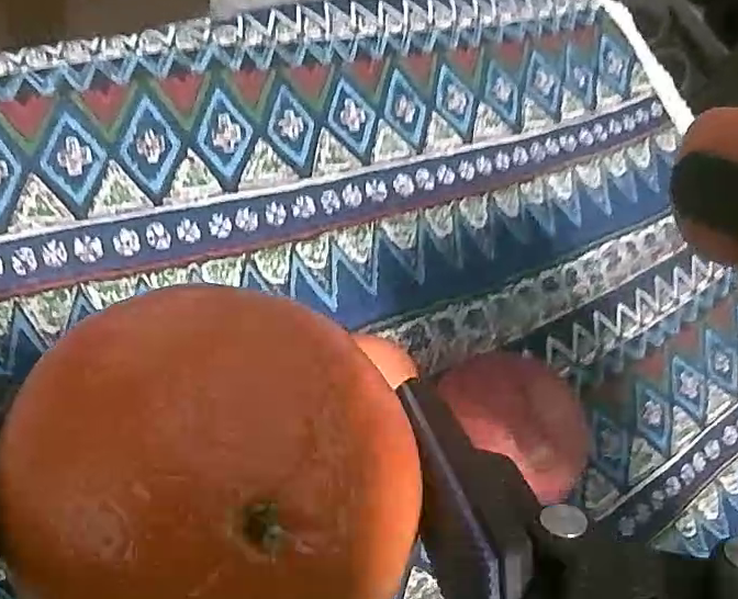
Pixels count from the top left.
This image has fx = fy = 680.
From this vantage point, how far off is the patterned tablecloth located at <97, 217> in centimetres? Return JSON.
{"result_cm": 26.5}
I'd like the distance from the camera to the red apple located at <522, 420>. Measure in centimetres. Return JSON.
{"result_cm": 24.4}
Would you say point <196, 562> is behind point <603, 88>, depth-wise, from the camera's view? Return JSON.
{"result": false}
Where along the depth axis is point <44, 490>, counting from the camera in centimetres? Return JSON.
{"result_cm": 7.5}
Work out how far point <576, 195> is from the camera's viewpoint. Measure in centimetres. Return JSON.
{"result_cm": 38.7}
